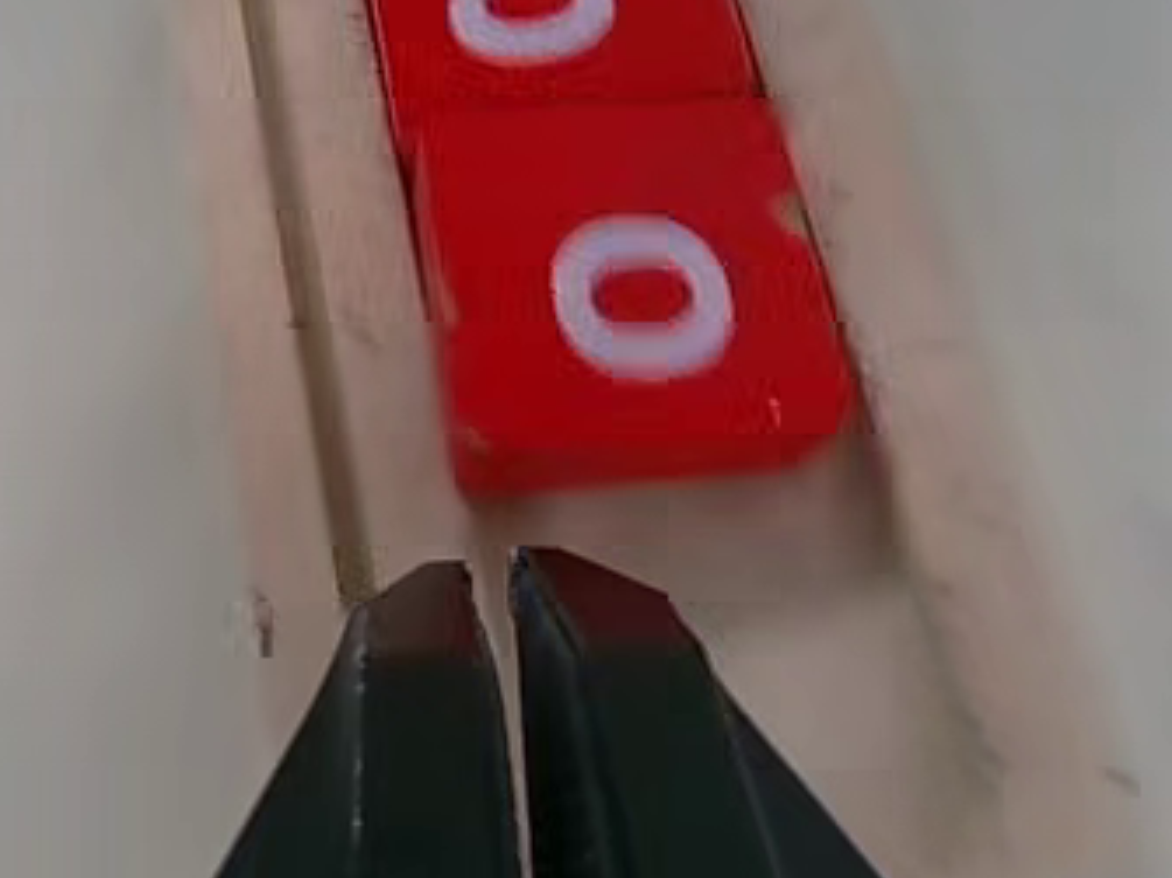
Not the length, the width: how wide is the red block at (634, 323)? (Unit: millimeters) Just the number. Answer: 31
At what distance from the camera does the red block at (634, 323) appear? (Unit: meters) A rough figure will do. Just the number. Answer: 0.11
